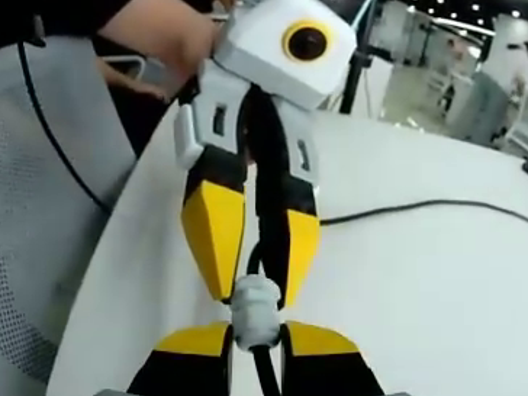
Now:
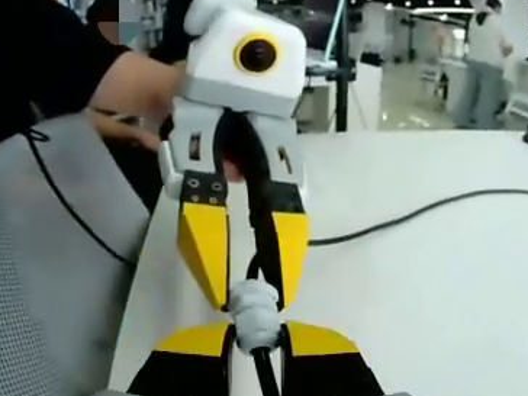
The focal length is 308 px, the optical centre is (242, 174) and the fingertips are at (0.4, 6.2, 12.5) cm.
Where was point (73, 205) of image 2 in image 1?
[56, 133]
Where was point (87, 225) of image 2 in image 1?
[67, 158]
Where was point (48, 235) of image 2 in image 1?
[23, 161]
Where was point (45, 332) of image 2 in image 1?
[4, 266]
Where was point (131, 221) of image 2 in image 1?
[114, 163]
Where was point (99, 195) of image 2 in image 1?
[86, 127]
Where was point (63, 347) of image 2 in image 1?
[24, 283]
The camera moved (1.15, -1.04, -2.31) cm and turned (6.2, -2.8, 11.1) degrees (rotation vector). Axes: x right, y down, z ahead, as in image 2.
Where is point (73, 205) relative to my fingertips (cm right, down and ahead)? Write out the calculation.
In image 1: (56, 133)
Lens distortion: too large to triangulate
Depth by eye ≈ 27.0 cm
Right of the camera ≈ -16.7 cm
Down from the camera ≈ 3.0 cm
From the fingertips = (right, down, depth) - fingertips = (-16.7, 3.0, 27.0) - (0.4, 6.2, 12.5) = (-17.1, -3.2, 14.5) cm
Would the fingertips close on that exact spot? no
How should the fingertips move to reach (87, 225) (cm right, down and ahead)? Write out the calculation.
In image 1: (67, 158)
Lens distortion: too large to triangulate
Depth by eye ≈ 27.6 cm
Right of the camera ≈ -15.5 cm
Down from the camera ≈ 5.1 cm
From the fingertips = (right, down, depth) - fingertips = (-15.5, 5.1, 27.6) - (0.4, 6.2, 12.5) = (-15.9, -1.1, 15.1) cm
Would the fingertips close on that exact spot? no
